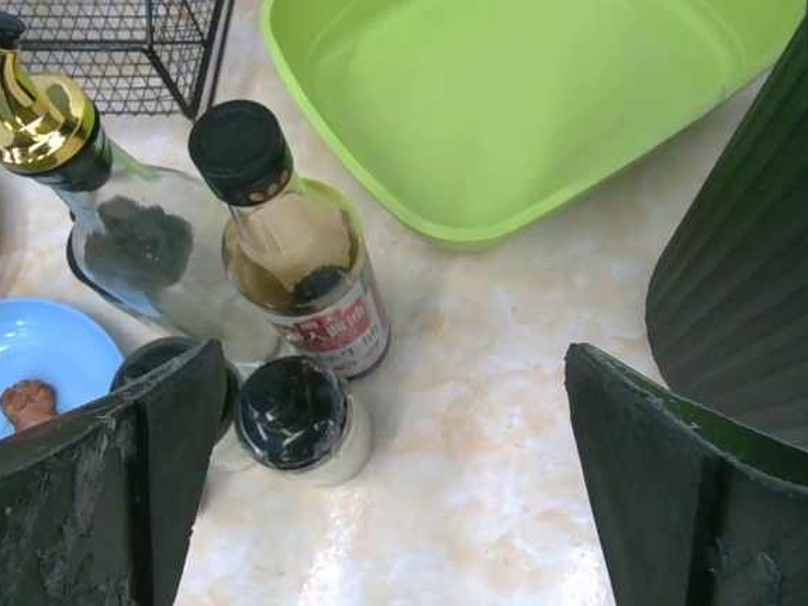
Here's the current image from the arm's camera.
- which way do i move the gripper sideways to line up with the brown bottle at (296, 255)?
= left
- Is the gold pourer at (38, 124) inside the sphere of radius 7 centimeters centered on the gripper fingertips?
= no
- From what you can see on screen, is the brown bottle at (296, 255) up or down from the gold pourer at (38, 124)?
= down
